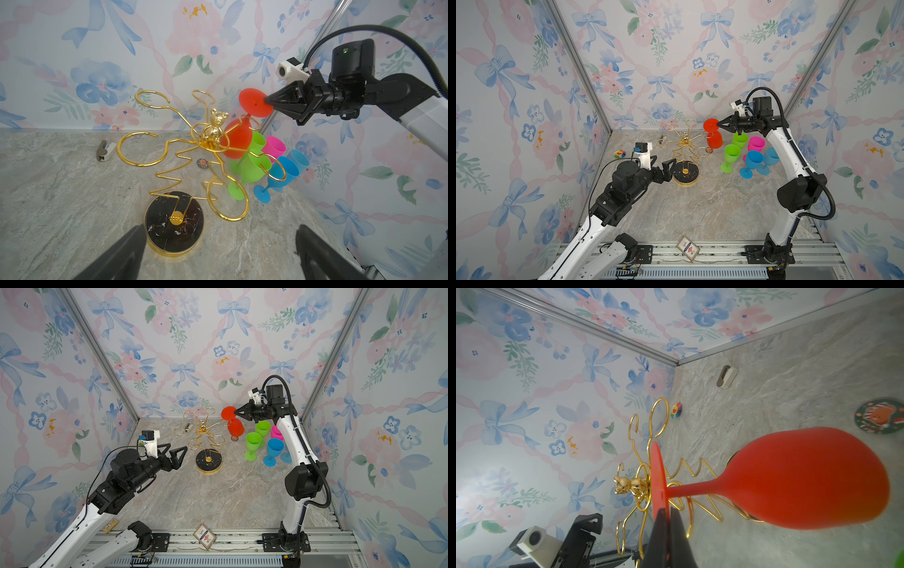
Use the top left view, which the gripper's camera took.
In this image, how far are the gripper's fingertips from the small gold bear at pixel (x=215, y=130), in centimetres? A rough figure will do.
~16 centimetres
